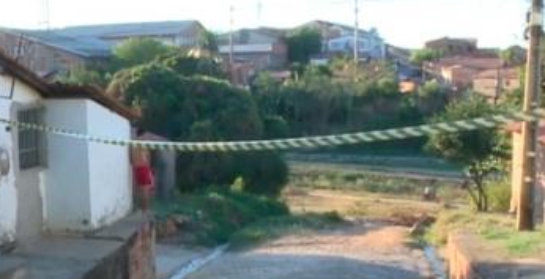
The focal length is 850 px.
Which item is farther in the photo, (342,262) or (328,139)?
(342,262)

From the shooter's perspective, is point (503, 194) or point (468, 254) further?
point (503, 194)

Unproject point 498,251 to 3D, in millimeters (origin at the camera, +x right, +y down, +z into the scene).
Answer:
(3382, 1677, 12820)

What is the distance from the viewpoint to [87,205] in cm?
1515

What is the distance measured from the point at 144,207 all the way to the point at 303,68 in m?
52.6

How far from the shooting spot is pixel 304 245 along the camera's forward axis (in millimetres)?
23663

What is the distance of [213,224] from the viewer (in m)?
25.4

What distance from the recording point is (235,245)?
24156 mm

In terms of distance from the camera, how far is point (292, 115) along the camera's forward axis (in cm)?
5190

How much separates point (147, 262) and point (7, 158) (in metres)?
3.51

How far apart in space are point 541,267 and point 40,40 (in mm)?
53604

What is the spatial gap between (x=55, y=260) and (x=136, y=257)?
2518 millimetres

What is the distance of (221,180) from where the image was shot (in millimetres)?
31683

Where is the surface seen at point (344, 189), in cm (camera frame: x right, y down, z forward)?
(330, 233, 3926)

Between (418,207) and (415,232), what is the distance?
6.59 meters

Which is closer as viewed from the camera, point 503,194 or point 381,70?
point 503,194

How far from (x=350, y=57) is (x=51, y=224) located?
59521 millimetres

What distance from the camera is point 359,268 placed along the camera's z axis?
1873 centimetres

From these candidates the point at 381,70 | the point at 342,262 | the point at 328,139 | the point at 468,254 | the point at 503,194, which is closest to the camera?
the point at 328,139

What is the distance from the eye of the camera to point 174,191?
2830cm

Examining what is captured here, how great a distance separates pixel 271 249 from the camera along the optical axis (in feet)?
74.8

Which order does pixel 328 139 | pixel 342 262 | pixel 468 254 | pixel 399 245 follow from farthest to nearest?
1. pixel 399 245
2. pixel 342 262
3. pixel 468 254
4. pixel 328 139

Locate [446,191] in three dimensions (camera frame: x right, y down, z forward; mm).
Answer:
(7559, 2266, 37186)
